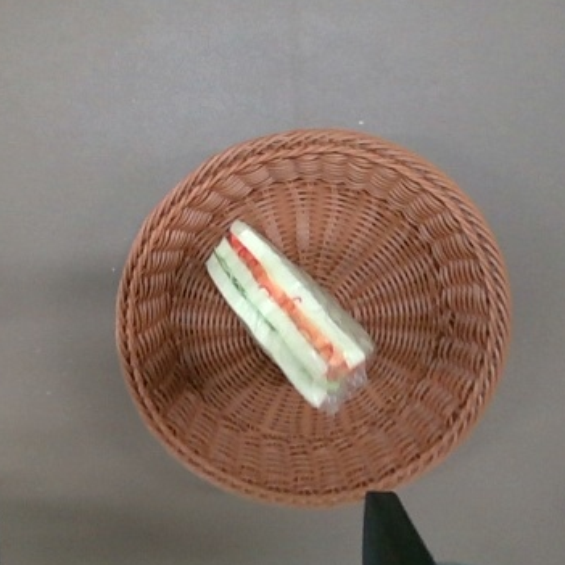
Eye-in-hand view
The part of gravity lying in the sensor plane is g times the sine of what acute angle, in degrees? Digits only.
12
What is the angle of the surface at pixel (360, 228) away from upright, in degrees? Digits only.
80
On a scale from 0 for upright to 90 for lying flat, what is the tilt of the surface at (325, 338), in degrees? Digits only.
48
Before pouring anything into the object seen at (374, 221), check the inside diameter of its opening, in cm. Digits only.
27.2
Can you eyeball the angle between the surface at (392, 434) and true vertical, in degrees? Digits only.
36
